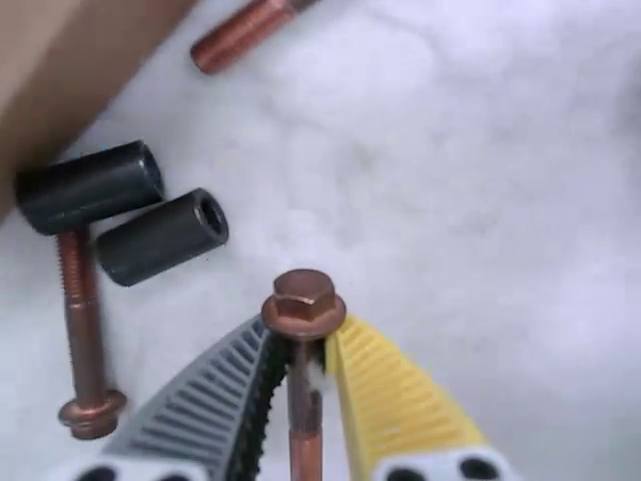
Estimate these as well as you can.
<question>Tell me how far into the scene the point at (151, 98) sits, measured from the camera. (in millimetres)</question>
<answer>127 millimetres.</answer>
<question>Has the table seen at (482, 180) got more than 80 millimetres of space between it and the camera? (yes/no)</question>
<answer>Yes.</answer>
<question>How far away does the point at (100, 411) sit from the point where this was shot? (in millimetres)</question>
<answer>145 millimetres.</answer>
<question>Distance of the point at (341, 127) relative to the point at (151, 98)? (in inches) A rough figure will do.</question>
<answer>2 inches.</answer>
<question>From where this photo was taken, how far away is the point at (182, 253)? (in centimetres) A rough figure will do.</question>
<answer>13 centimetres.</answer>
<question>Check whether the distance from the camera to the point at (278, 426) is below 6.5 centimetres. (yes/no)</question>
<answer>No.</answer>
